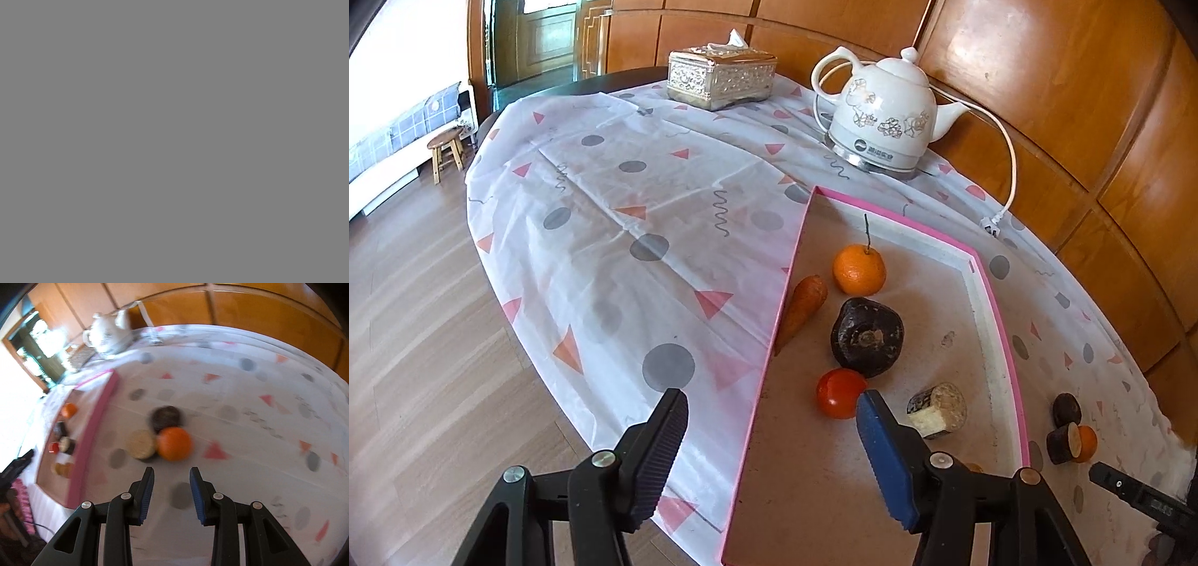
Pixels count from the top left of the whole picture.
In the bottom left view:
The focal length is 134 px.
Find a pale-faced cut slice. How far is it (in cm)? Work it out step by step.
Pixel: (142, 443)
Endpoints: (141, 429), (141, 460)
Apparent span = 460 - 429 = 31 px
Physical span ≈ 3.7 cm
Depth = focal length · physical span / apparent span = 134 · 3.7 / 31 = 16.0 cm
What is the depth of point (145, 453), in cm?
14.7
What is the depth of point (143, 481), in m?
0.093
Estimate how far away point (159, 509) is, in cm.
13.5
